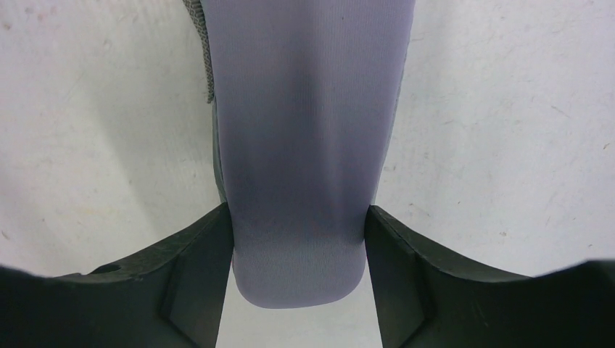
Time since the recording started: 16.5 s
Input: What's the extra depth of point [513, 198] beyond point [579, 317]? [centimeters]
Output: 17.9 centimeters
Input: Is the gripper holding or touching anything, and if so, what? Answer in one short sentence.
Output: Its fingers appear to be gripping a long, smooth, greyish-purple object with a rounded end.
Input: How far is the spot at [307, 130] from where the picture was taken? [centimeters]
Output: 12.0 centimeters
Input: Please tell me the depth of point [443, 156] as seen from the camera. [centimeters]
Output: 18.8 centimeters
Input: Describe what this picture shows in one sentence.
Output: Two black gripper fingers are on either side of a long, smooth, greyish-purple object above a pale, lightly speckled surface.
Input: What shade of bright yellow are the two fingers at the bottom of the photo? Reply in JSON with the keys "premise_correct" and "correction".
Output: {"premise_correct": false, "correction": "The two fingers are black, not bright yellow."}
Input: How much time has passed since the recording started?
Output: 16.5 seconds
